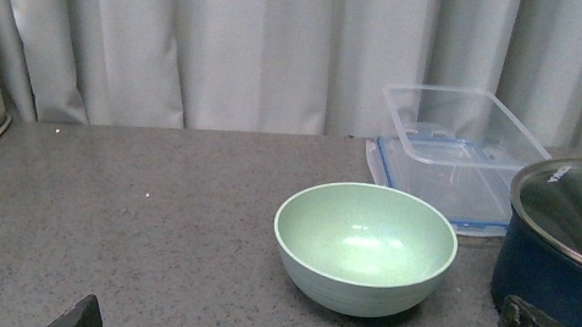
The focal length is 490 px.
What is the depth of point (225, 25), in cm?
60.4
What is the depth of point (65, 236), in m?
0.466
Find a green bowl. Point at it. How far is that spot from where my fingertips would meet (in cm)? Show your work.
Where the fingertips would meet: pixel (288, 307), depth ≈ 10.0 cm
Green bowl: pixel (367, 250), depth ≈ 42.2 cm
Forward = object depth - fingertip depth = 42.2 - 10.0 = 32.2 cm
Right of the fingertips ≈ 9.4 cm
Down from the fingertips ≈ 2.3 cm
Straight-line distance = sqrt(forward^2 + right^2 + down^2) = sqrt(32.2^2 + 9.4^2 + 2.3^2) = 33.6 cm
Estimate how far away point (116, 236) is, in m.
0.466
